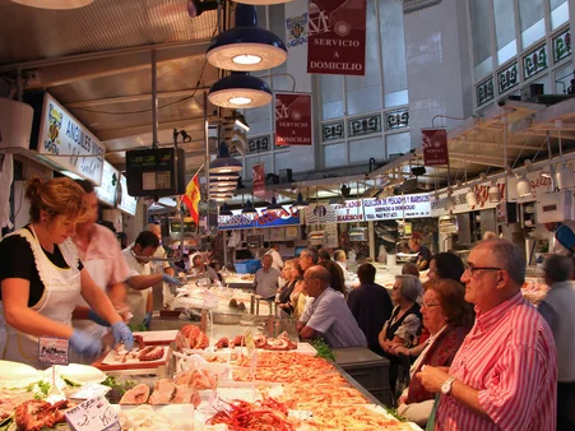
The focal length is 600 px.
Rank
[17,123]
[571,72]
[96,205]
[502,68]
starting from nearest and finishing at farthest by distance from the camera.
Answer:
[96,205] < [17,123] < [571,72] < [502,68]

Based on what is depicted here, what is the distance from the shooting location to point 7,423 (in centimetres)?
237

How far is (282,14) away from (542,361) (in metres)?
25.2

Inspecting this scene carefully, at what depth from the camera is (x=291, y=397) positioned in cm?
309

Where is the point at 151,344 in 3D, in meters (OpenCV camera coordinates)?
(-0.83, 0.78, 3.59)

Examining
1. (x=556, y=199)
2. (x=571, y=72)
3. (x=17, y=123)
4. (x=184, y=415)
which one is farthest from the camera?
(x=571, y=72)

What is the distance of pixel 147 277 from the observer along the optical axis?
5.57 meters

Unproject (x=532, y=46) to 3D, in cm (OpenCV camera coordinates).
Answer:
(561, -388, 1394)

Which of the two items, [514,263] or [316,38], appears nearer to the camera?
[514,263]

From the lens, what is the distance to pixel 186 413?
8.29ft

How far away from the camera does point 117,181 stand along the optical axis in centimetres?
1217

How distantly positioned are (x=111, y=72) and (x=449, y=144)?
24.2ft

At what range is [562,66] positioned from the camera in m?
12.6

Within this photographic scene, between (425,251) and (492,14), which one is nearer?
(425,251)

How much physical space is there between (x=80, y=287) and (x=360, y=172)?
19.1m

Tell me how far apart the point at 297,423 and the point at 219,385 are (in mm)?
805

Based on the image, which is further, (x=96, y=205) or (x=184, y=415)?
(x=96, y=205)

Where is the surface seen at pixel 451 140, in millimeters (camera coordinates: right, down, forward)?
(3125, -1419, 11495)

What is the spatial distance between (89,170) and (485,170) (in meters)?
10.7

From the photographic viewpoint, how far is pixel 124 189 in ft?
45.1

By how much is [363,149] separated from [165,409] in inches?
824

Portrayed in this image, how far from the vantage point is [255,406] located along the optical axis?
2.75m

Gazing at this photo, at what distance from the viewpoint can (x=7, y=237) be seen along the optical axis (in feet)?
10.5
